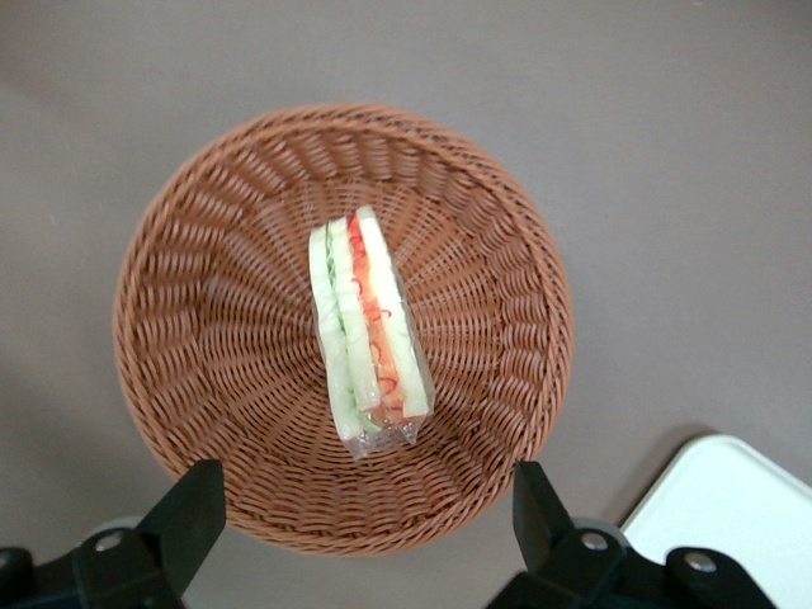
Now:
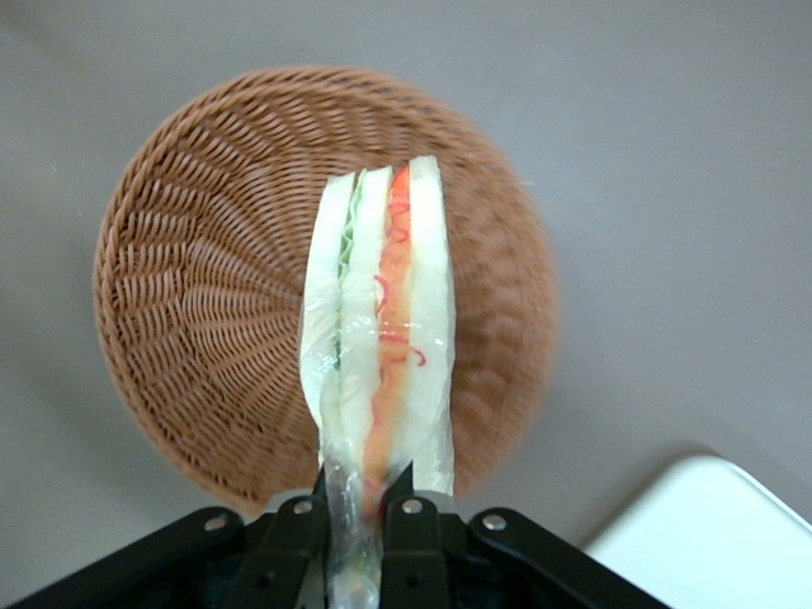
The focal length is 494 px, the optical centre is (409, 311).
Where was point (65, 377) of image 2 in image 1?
[70, 433]
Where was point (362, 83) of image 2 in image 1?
[377, 117]
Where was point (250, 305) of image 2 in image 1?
[271, 337]
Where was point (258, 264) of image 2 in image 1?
[277, 296]
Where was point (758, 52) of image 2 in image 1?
[705, 77]
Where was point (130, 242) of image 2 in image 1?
[150, 284]
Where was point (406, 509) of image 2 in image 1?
on the gripper
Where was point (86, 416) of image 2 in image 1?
[95, 472]
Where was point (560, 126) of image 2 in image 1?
[547, 148]
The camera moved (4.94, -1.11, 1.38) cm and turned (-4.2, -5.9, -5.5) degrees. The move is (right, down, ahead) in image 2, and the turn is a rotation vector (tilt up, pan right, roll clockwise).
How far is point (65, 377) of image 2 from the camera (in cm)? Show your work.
In image 1: (70, 433)
Lens distortion: small
Corrected for the turn = (70, 433) rotated by (4.2, 5.9, 5.5) degrees = (136, 361)
Disparity in x = 136 − 65 = 71 px
Pixels from centre = 136 − 409 = -273 px
Depth = (focal length × move right − pixels from centre × move ahead) / disparity = (494 × 4.94 − (-273) × 1.38) / 71 = (2440.36 − (-376.74)) / 71 = 2817.1 / 71 = 39.7 cm
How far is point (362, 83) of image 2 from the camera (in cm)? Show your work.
In image 1: (377, 117)
Lens distortion: small
Corrected for the turn = (377, 117) rotated by (4.2, 5.9, 5.5) degrees = (449, 74)
Disparity in x = 449 − 362 = 87 px
Pixels from centre = 449 − 409 = 40 px
Depth = (focal length × move right − pixels from centre × move ahead) / disparity = (494 × 4.94 − 40 × 1.38) / 87 = (2440.36 − 55.2) / 87 = 2385.16 / 87 = 27.4 cm
